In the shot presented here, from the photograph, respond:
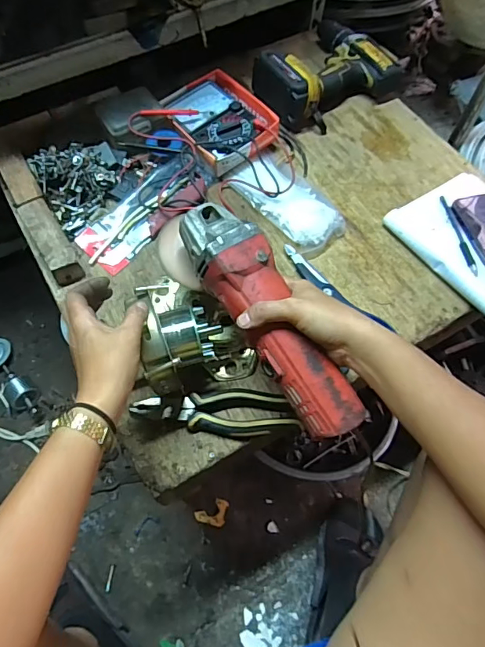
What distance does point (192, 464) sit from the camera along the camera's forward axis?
52.4cm

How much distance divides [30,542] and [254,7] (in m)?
0.871

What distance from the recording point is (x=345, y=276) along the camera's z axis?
64.1 cm

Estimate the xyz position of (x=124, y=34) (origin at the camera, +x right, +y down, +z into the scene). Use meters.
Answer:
(-0.187, -0.461, 0.712)

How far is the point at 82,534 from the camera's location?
774 mm

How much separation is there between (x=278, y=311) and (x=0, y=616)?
0.969ft

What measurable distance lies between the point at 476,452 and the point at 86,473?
0.961 feet

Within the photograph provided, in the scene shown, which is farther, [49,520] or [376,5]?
[376,5]

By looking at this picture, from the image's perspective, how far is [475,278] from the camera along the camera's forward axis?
0.629 metres

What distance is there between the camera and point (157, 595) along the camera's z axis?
747 millimetres

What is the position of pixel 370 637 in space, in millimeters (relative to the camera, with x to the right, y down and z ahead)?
(116, 285, 445)

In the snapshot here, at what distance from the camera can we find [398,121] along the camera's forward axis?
0.776 m

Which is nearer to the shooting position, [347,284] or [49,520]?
[49,520]

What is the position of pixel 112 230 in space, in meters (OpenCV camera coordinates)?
(-0.184, -0.131, 0.643)

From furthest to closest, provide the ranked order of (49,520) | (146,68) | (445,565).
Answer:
(146,68)
(445,565)
(49,520)

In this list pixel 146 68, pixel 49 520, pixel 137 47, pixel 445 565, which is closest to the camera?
pixel 49 520

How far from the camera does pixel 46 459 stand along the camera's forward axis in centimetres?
35.6

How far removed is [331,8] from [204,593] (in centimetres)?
110.9

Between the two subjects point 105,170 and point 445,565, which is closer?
point 445,565

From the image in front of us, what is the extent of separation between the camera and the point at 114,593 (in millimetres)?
743

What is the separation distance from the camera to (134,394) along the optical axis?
1.798 feet

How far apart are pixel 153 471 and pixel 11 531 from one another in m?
0.211

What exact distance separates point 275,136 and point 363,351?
428mm
